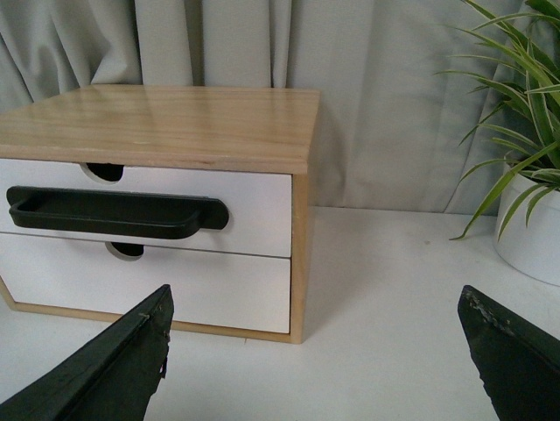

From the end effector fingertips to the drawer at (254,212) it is 186 millimetres.
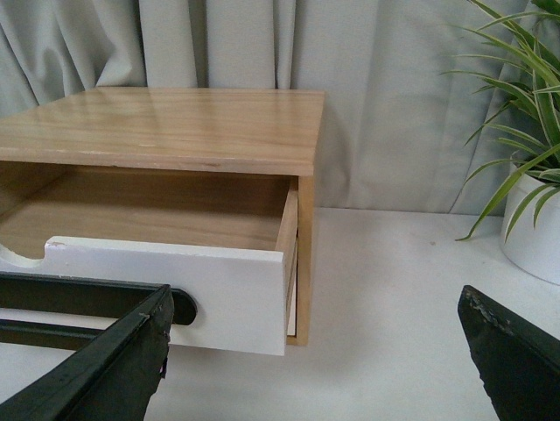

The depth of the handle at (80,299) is 199 millimetres.
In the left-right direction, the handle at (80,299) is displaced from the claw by 124 millimetres to the left.
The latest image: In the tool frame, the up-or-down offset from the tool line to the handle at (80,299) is 72 millimetres down.
